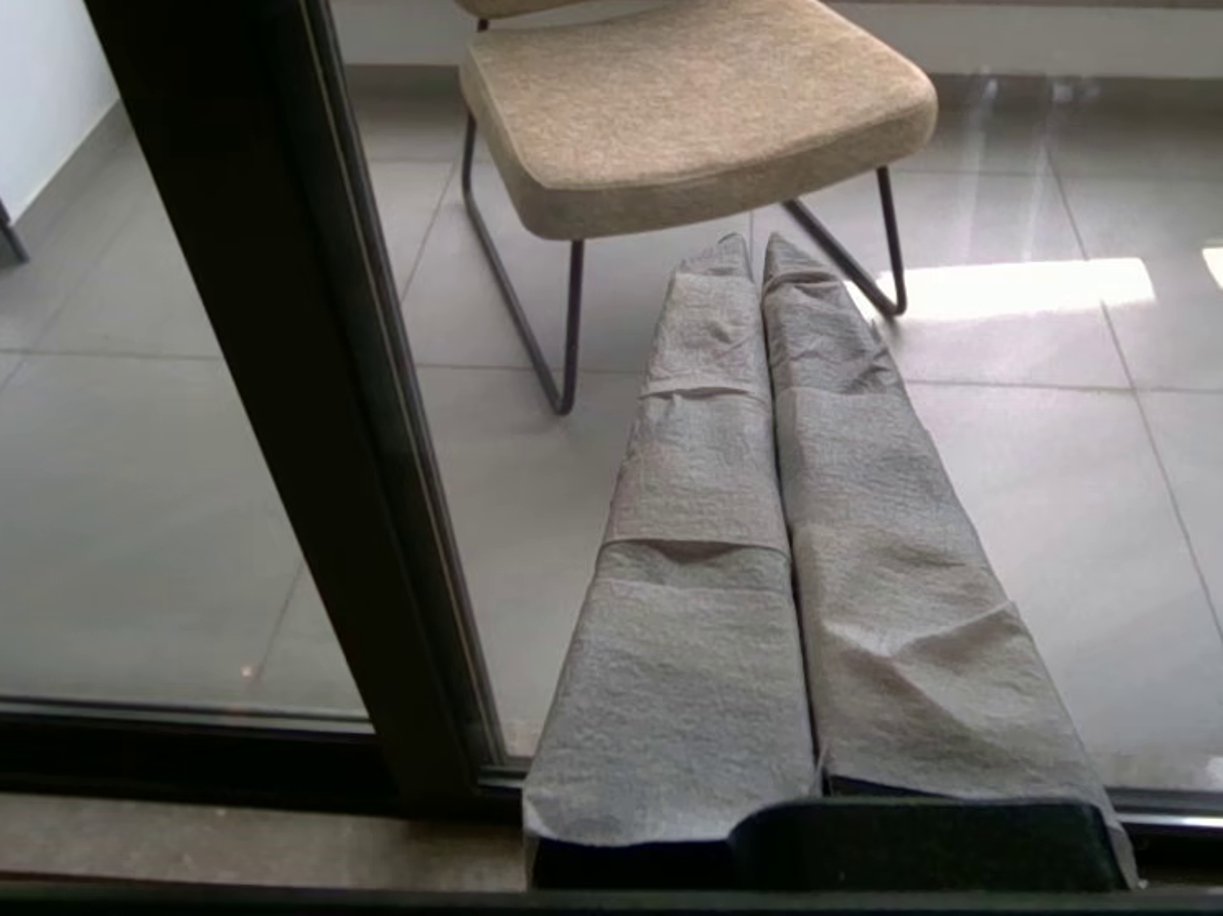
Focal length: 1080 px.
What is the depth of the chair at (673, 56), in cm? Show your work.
True span ~ 60.9 cm
Edges: (460, 85), (865, 30)
Apparent span = sqrt((865 - 460)**2 + (85 - 30)**2) = 409 px
Distance = focal length * true span / apparent span = 1080 * 60.9 / 409 = 160.8 cm
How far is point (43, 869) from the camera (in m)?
1.066
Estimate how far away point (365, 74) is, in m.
2.213
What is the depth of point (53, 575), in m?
1.398
